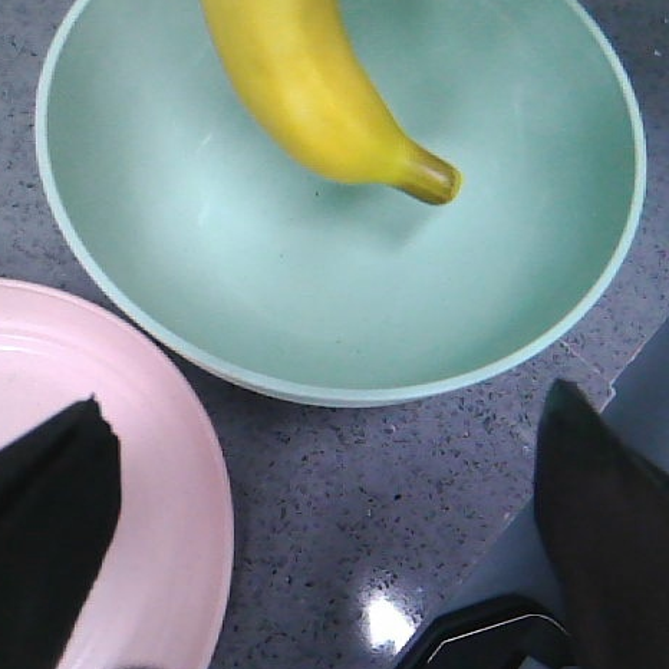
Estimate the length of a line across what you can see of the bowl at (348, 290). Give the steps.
Actual size ≈ 18.3 cm
Edges: (48, 198), (642, 198)
Size in the image = 642 - 48 = 594 px
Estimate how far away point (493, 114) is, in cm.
29.5
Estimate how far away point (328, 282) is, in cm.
29.4
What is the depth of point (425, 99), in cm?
31.3
